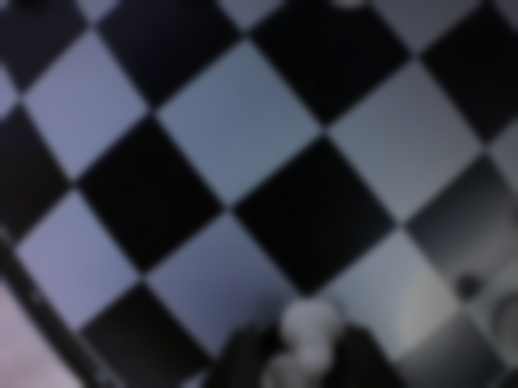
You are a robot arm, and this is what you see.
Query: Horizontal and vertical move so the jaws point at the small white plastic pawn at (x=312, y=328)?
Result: 0.003 m to the right, 0.008 m up
